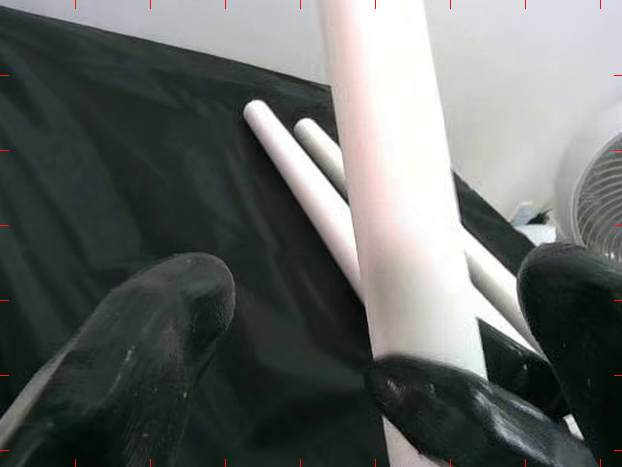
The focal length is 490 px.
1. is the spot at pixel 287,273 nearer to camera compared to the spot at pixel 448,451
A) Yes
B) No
B
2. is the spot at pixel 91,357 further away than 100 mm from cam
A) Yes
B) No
B
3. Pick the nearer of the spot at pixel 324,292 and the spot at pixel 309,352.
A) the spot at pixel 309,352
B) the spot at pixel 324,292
A
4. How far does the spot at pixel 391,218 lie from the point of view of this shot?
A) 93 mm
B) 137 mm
B
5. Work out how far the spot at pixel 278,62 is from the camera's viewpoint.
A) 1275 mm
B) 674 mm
B
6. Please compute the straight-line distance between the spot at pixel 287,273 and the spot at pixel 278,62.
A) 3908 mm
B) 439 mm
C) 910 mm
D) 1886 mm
B
